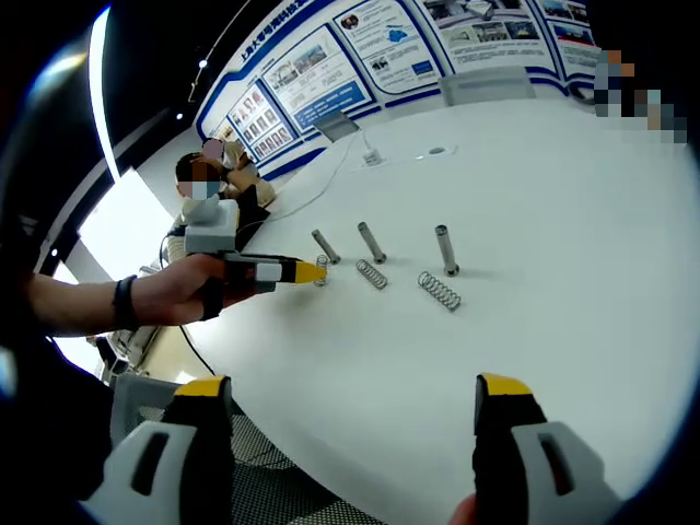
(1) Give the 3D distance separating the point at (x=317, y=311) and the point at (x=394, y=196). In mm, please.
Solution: roughly 243 mm
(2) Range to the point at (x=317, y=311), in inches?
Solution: roughly 11.1 in
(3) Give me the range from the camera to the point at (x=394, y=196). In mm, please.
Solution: roughly 390 mm
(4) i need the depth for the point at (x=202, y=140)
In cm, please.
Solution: roughly 337.9 cm
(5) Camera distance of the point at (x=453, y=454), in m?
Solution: roughly 0.112 m
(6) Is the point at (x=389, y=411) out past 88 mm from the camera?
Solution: yes
